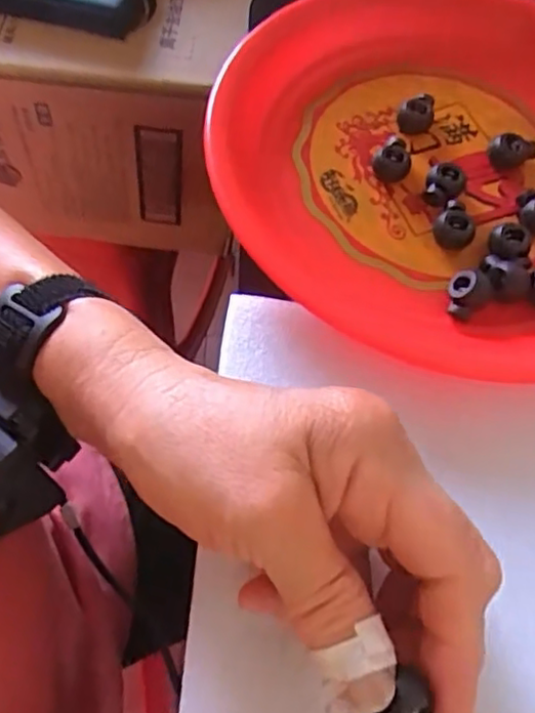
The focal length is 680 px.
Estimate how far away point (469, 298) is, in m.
0.285
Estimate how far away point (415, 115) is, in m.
0.338
